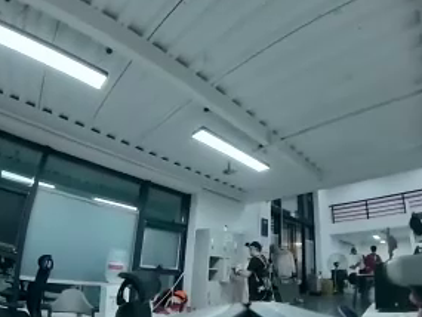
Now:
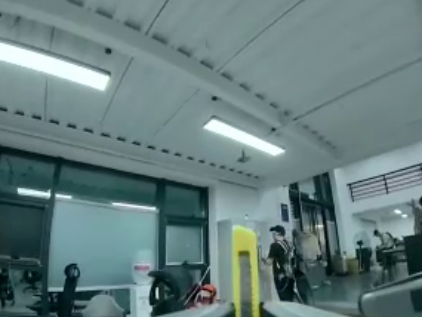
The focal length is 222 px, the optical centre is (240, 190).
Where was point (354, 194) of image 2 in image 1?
[335, 216]
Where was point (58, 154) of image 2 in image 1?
[46, 143]
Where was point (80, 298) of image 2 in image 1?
[51, 290]
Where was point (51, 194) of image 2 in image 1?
[34, 182]
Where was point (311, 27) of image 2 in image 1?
[306, 53]
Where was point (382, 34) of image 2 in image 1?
[374, 68]
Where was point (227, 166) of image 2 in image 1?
[212, 176]
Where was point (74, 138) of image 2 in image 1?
[65, 129]
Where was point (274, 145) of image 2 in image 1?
[259, 162]
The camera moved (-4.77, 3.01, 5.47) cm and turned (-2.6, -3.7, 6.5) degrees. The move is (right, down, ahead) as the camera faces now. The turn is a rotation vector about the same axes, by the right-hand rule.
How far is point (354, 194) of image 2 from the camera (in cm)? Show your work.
In image 1: (335, 216)
Lens distortion: too large to triangulate
Estimated depth ≈ 570.3 cm
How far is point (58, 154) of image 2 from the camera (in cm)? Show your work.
In image 1: (46, 143)
Lens distortion: too large to triangulate
Estimated depth ≈ 259.6 cm
